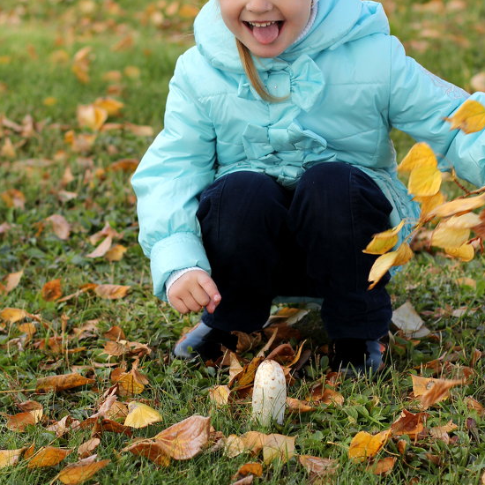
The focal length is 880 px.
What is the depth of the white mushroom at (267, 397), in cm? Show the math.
Edge pixels: (272, 360), (266, 426)
Physical size ≈ 15.6 cm
Apparent size = √((272 − 266)² + (426 − 360)²) = 66 px
Distance from the camera = focal length × physical size ÷ apparent size = 880 × 15.6 ÷ 66 = 208.0 cm
